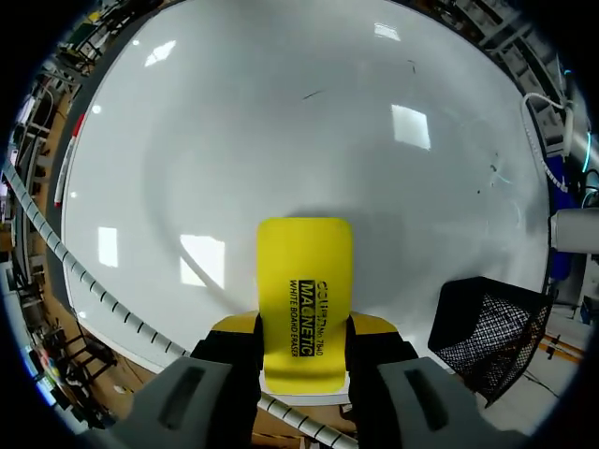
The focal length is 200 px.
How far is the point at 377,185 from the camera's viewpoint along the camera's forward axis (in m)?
0.133

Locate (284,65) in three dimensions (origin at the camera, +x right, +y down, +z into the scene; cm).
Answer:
(-1.8, -14.2, 12.8)

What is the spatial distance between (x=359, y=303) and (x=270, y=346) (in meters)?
0.074

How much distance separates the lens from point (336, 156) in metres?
0.131

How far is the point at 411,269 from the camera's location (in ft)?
0.444

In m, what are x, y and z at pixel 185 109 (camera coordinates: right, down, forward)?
(-0.101, -0.102, 0.123)

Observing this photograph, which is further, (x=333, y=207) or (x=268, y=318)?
(x=333, y=207)

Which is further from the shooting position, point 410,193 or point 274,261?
point 410,193

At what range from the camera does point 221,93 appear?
12.5 cm

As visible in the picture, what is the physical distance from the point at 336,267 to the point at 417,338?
0.129 metres

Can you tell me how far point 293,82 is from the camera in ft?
0.422

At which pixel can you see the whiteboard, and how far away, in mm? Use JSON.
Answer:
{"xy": [282, 122], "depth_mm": 129}

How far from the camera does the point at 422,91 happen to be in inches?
5.33

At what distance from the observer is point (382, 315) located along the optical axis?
135 millimetres

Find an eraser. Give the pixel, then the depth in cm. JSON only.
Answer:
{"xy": [305, 299], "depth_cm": 8.8}

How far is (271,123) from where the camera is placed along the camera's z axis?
12.8 cm

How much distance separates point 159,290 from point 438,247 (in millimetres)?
233

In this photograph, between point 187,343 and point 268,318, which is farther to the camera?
point 187,343
